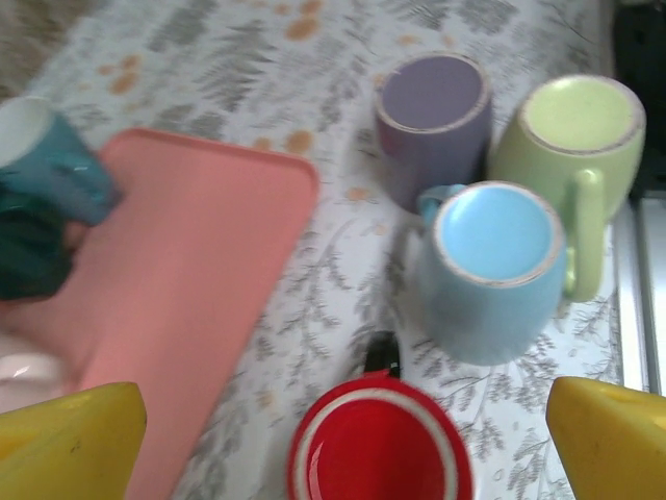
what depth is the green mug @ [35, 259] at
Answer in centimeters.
Close to 33.3 cm.

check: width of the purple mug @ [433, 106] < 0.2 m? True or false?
True.

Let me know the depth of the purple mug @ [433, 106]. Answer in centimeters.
It's about 25.6 cm away.

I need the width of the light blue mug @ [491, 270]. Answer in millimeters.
About 71 mm, judging by the image.

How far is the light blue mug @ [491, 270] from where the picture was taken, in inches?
It's roughly 7.1 in from the lens.

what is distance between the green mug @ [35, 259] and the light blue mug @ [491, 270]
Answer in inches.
About 13.9 in, straight-line.

